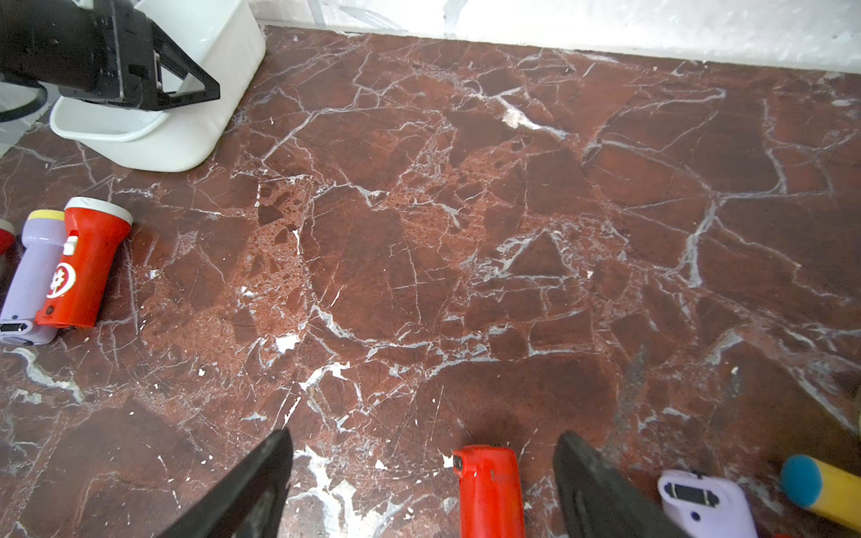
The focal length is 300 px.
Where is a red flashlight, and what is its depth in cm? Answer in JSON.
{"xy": [485, 466], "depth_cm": 17.5}
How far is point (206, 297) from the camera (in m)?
0.287
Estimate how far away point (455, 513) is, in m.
0.197
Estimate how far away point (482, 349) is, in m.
0.231
